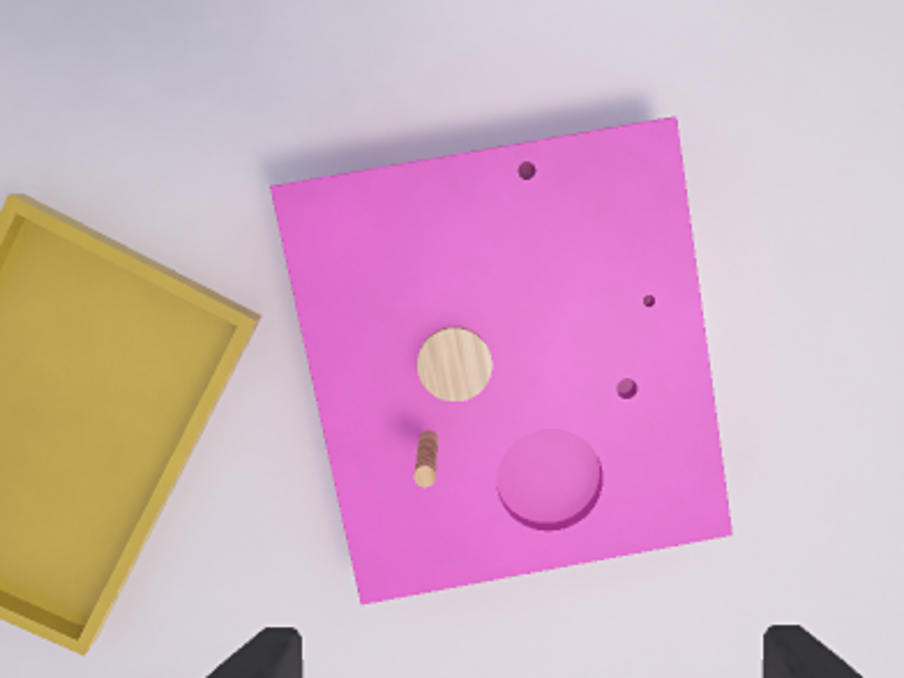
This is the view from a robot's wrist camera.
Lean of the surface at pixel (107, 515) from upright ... 90°
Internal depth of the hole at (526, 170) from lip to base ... 1.4 centimeters
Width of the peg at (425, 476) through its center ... 0.9 centimeters
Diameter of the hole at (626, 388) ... 1.0 centimeters
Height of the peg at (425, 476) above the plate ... 5.4 centimeters
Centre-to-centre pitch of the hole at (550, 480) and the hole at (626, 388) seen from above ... 5.6 centimeters
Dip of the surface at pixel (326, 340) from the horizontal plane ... 0°
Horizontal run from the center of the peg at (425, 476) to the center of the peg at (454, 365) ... 3.8 centimeters
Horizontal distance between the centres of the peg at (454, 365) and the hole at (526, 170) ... 9.1 centimeters
